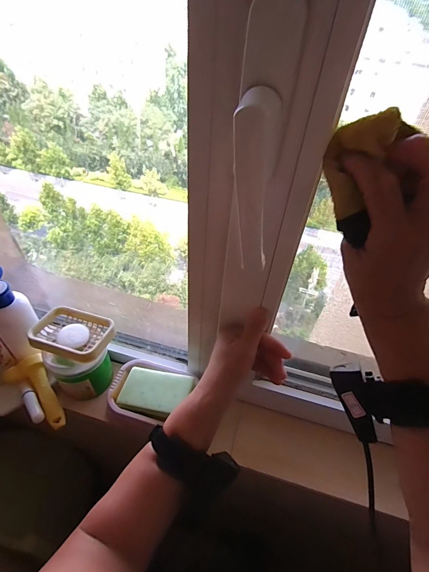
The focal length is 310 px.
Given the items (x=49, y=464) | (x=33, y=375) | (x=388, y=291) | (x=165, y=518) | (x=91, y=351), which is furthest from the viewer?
(x=49, y=464)

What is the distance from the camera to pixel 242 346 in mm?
375

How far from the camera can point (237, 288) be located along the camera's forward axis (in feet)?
1.208

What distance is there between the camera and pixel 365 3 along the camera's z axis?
18.0cm

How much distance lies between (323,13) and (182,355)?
0.490 m

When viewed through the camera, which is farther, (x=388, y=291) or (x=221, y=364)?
(x=221, y=364)

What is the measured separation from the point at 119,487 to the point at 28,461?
427 millimetres

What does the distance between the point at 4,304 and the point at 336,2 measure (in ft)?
1.761

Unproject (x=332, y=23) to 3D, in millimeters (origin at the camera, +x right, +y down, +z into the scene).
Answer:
(71, -158, 189)

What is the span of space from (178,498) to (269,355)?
0.191 meters

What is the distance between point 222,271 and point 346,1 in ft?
0.787

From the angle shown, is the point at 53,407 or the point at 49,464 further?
the point at 49,464

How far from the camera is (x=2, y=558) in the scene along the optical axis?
1.697ft

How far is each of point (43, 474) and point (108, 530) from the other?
410mm

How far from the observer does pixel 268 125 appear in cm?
19.2

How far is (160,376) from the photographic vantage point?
0.519 m

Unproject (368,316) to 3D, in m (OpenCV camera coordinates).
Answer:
(0.134, 0.026, 0.272)

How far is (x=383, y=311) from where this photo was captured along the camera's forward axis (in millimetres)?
258

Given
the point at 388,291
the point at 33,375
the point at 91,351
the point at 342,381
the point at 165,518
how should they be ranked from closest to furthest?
the point at 388,291 < the point at 342,381 < the point at 165,518 < the point at 91,351 < the point at 33,375

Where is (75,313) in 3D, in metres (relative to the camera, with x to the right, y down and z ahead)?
(-0.241, 0.048, 0.545)

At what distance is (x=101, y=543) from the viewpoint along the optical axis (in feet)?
1.048

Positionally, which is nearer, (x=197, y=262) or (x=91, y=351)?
(x=197, y=262)

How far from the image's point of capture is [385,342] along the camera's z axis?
0.884 ft
